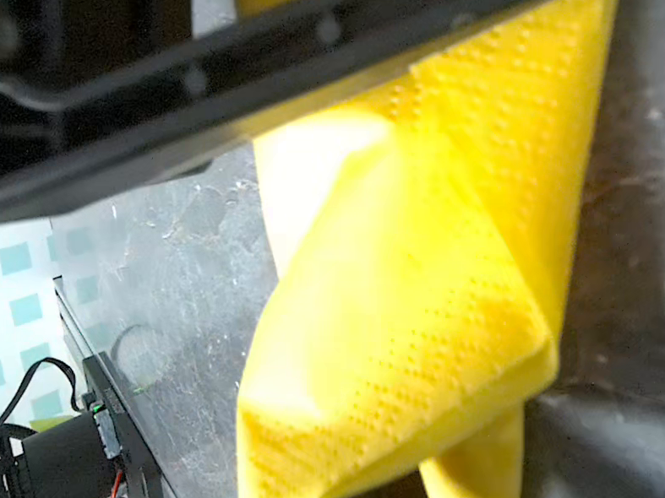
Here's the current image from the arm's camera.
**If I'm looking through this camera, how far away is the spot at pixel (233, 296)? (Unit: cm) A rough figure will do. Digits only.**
20

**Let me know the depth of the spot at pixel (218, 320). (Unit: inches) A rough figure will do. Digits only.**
9

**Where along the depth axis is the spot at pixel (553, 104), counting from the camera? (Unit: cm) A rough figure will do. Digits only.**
6

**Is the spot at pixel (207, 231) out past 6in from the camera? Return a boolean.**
true

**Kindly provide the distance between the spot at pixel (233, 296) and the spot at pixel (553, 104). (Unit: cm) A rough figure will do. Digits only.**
16

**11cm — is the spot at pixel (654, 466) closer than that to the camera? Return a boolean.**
true

